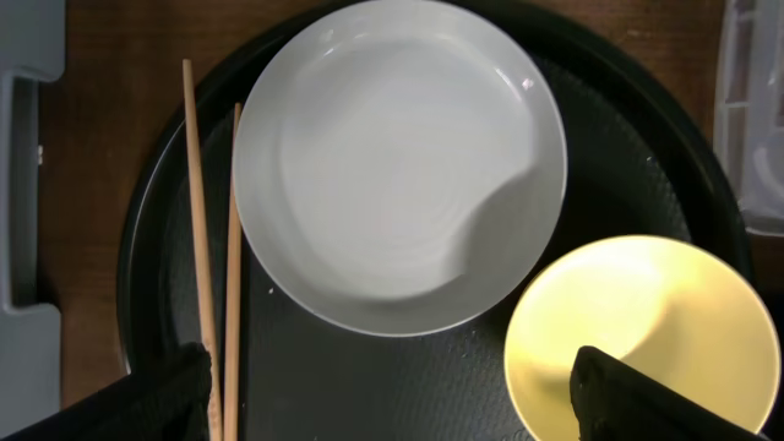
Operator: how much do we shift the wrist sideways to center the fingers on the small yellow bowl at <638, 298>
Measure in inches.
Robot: right by 6 inches
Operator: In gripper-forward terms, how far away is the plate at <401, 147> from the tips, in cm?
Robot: 16 centimeters
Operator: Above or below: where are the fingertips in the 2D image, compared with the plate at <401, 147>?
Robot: below
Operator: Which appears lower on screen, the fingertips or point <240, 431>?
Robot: point <240, 431>
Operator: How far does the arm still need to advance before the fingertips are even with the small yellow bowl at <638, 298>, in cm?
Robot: 11 centimeters
